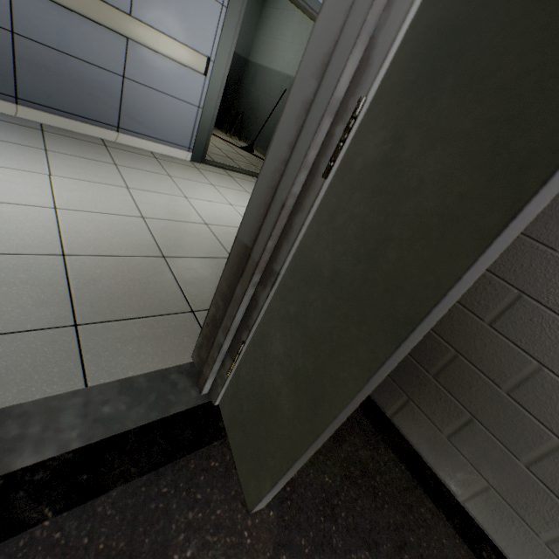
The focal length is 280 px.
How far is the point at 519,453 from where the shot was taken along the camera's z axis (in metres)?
1.04

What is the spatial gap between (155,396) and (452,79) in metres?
1.21

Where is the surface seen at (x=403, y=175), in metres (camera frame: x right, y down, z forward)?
(0.22, -0.19, 0.50)

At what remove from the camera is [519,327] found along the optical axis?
103cm

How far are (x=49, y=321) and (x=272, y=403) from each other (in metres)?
0.96

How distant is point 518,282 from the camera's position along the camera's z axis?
1.03 metres

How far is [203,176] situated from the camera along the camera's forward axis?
3393 millimetres

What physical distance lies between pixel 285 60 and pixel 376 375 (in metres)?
7.03

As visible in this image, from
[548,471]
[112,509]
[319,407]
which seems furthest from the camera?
[548,471]

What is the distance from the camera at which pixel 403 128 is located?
511 mm

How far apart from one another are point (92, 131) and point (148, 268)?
2.35 metres

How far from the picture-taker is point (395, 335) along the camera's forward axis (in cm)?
49

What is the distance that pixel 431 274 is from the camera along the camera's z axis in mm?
449

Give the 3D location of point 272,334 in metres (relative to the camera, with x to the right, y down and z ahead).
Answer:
(-0.02, 0.16, 0.82)

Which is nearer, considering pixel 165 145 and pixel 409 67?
pixel 409 67

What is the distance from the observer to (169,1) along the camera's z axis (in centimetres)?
267

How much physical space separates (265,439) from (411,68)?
3.09 feet

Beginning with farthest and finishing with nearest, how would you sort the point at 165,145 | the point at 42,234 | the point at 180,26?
the point at 165,145 > the point at 180,26 > the point at 42,234

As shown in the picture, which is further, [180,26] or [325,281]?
[180,26]

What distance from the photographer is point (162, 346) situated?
123cm

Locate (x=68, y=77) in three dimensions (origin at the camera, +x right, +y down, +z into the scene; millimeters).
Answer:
(-1978, -1896, 2621)

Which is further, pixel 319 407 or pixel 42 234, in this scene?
pixel 42 234

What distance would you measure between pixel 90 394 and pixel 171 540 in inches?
20.2
